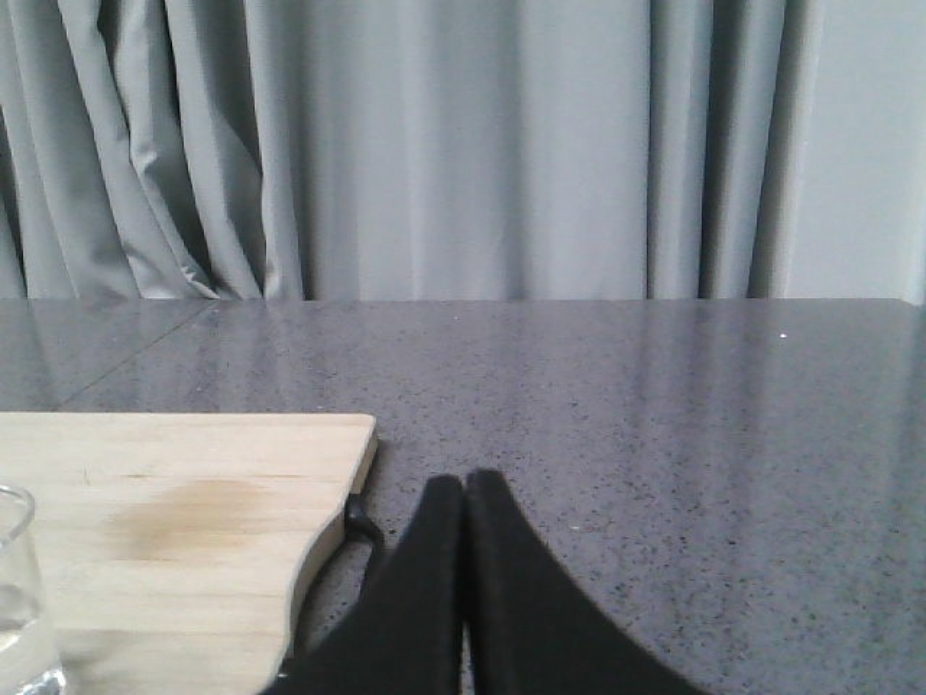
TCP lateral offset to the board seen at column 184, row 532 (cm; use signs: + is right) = -11.3
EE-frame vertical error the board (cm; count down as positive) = 10.5
